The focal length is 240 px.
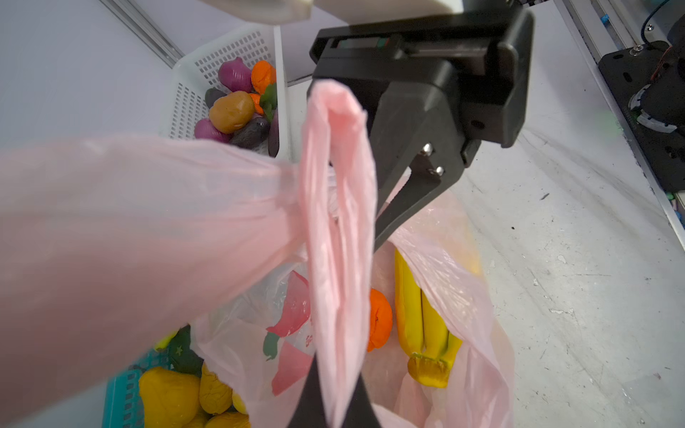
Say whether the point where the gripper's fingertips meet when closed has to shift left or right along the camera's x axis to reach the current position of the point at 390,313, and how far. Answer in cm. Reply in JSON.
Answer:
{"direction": "right", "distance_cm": 7.0}

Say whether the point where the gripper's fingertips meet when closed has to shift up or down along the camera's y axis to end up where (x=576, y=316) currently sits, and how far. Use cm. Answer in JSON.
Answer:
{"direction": "down", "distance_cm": 6.0}

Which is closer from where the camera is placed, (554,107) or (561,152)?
(561,152)

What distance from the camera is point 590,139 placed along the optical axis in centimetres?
32.2

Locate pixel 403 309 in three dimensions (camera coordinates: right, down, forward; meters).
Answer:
(0.083, 0.114, 0.298)

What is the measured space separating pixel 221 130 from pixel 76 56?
8.73 inches

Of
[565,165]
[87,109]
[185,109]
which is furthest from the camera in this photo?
[185,109]

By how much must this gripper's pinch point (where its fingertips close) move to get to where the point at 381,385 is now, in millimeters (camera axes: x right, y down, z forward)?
(60, 160, 217)

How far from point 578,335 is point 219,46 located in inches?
28.65

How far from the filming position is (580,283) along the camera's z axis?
27.9cm

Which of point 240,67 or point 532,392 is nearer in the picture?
point 532,392

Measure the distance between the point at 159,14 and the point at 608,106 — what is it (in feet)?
2.504

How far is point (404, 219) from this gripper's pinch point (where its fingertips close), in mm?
67

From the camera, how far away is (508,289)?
299 mm

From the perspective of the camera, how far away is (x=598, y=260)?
0.920ft

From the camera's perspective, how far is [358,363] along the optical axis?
6.9 cm

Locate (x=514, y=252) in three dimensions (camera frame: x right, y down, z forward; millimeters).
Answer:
(229, 50, 310)

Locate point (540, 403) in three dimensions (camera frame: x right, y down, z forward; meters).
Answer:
(0.220, 0.194, 0.259)

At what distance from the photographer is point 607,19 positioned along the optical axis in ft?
1.204

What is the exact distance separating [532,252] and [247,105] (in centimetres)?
50.6

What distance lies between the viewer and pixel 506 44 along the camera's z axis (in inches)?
3.02

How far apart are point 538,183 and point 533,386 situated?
0.760 ft

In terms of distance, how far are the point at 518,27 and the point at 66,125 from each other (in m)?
0.543

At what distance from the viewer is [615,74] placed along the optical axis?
33.1 cm

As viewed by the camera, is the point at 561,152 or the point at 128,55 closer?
the point at 561,152

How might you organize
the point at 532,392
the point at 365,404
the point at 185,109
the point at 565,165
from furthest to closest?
the point at 185,109, the point at 565,165, the point at 532,392, the point at 365,404

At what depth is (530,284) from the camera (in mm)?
294
